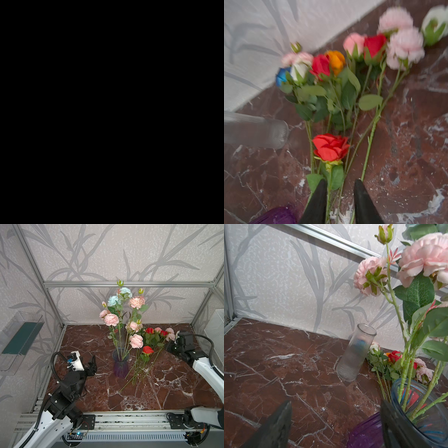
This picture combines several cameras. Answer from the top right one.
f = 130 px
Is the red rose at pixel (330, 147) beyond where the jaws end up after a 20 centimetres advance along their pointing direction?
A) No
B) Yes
A
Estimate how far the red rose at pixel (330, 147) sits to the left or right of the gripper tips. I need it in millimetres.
left by 13 millimetres
